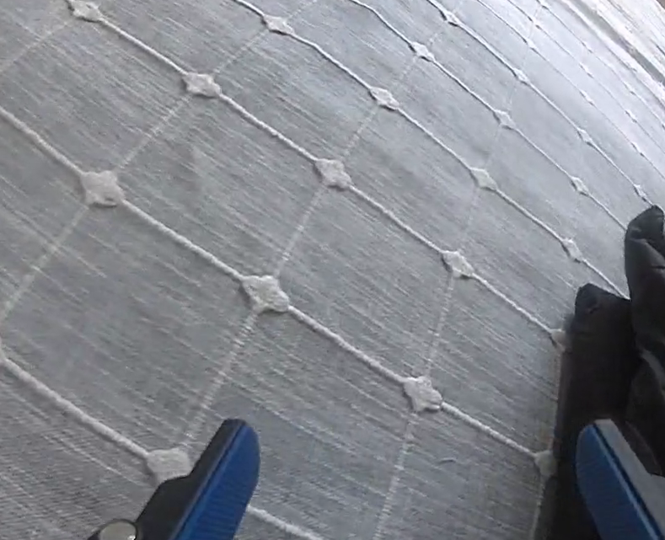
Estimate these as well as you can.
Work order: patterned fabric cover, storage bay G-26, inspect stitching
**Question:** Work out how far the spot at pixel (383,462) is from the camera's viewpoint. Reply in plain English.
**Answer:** About 173 millimetres.

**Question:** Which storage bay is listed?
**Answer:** Bay G-26

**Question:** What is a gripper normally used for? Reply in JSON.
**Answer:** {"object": "gripper", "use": "grasping and holding objects"}

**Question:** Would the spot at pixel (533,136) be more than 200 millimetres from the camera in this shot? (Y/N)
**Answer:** Y

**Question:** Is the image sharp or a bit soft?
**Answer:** The image is a bit soft and grainy.

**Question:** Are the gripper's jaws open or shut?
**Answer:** The jaws are wide open, with a broad gap between them.

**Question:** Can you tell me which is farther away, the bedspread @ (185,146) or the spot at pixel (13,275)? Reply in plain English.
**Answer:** The bedspread @ (185,146) is more distant.

